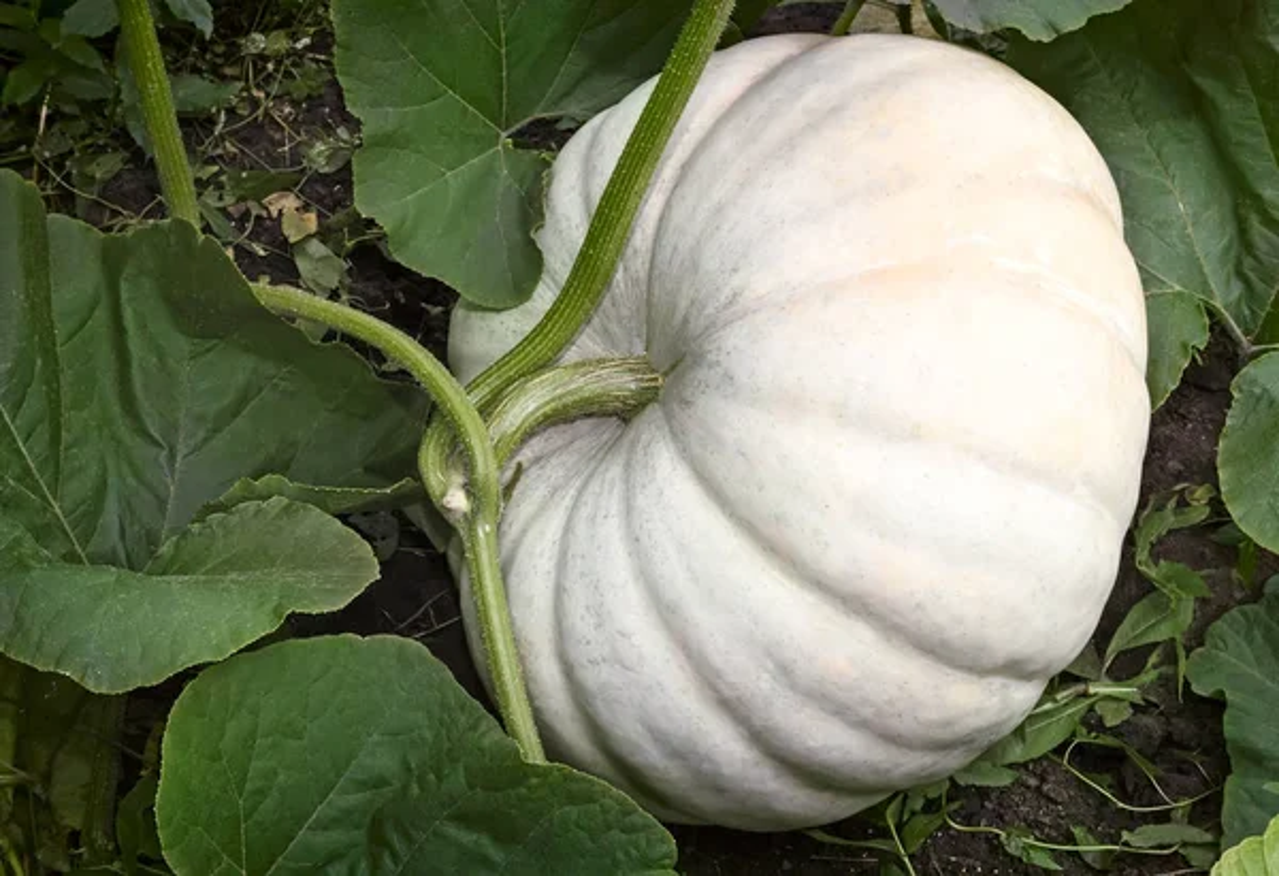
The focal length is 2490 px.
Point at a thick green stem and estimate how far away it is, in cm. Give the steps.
Position in the image: (463, 497)
Edge pixels: (344, 305), (544, 757)
Span in the image = √((544 − 344)² + (757 − 305)²) = 494 px
True span ≈ 21.1 cm
Distance = focal length × true span / span in the image = 2490 × 21.1 / 494 = 106.4 cm
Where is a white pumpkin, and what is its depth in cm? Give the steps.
Position in the image: (828, 433)
Edge pixels: (706, 817), (956, 50)
Span in the image = √((956 − 706)² + (817 − 50)²) = 807 px
True span ≈ 33.8 cm
Distance = focal length × true span / span in the image = 2490 × 33.8 / 807 = 104.3 cm
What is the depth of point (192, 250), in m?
1.071
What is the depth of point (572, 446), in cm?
113.9
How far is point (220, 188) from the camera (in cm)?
138.0
